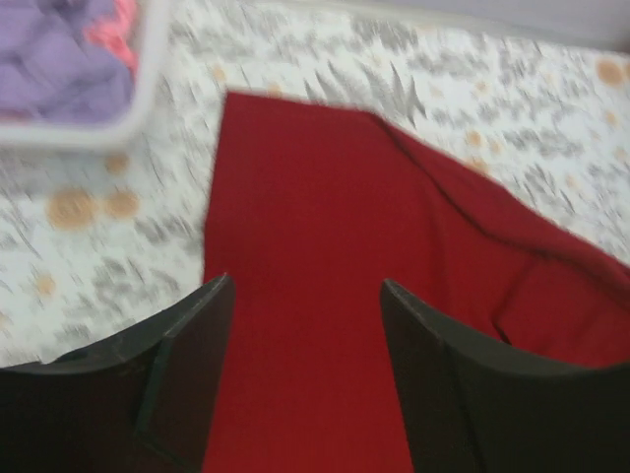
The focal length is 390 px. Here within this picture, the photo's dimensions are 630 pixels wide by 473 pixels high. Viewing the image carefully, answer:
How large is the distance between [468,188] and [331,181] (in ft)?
0.488

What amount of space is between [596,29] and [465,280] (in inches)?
15.37

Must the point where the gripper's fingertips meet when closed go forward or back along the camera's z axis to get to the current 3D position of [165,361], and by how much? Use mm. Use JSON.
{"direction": "back", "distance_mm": 64}

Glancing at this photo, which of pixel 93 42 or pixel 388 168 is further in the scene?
pixel 388 168

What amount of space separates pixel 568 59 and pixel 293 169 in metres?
0.390

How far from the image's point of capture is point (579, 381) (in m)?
0.042

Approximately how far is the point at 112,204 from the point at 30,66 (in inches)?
4.78

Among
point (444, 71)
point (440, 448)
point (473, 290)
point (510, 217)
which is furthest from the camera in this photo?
point (444, 71)

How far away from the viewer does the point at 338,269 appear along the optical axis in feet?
1.172

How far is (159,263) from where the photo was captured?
0.332m

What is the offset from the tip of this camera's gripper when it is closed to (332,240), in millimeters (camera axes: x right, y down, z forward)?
(25, -17, 213)

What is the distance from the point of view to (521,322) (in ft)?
1.248

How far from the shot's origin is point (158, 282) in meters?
0.328

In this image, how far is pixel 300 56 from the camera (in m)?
0.405

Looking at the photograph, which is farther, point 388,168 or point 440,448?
point 388,168

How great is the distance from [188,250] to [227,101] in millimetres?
152

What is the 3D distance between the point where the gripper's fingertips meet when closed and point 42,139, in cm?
20.0

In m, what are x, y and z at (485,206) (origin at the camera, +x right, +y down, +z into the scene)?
(0.188, -0.035, 0.404)

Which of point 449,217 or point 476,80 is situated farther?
point 476,80

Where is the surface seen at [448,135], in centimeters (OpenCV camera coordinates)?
(15.4, -11.4, 41.8)

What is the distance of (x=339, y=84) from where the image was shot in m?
0.406

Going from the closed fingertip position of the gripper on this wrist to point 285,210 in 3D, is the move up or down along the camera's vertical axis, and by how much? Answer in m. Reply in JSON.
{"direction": "up", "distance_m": 0.046}

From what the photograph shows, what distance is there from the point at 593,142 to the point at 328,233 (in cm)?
35.3

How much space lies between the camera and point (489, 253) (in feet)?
1.289

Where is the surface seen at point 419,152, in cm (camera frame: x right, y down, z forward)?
(11.8, -9.2, 40.4)

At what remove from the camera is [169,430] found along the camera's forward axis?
88 millimetres

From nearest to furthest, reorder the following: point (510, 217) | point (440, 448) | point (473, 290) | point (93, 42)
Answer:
point (440, 448)
point (93, 42)
point (473, 290)
point (510, 217)
